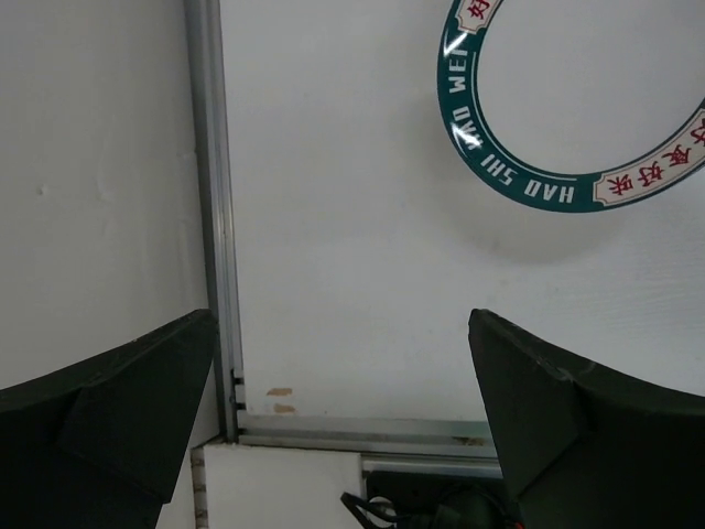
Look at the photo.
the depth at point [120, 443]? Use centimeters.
about 9 centimeters
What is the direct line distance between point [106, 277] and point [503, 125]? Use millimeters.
about 405 millimeters
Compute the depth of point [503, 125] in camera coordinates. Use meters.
about 0.38 meters
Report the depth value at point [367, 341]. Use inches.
about 17 inches
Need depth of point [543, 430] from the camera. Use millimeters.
about 88 millimeters
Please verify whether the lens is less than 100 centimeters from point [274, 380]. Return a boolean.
true
